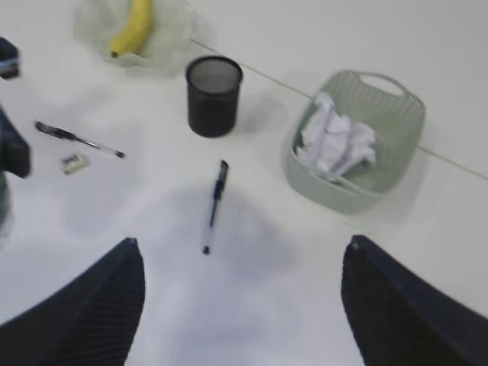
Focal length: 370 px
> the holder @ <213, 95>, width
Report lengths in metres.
0.074
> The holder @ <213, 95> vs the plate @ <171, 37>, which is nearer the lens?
holder
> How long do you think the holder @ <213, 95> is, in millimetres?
123
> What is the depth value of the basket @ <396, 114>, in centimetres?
57.8
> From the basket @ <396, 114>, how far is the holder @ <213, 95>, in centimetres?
28.4
